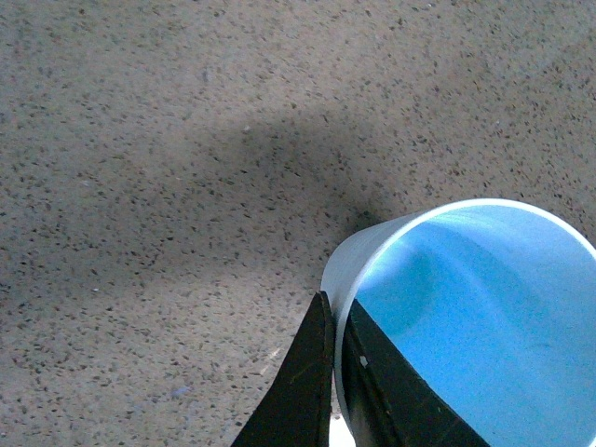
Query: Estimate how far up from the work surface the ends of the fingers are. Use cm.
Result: approx. 8.2 centimetres
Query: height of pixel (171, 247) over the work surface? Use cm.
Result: approx. 0.0 centimetres
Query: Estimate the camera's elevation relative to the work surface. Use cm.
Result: approx. 18.4 centimetres
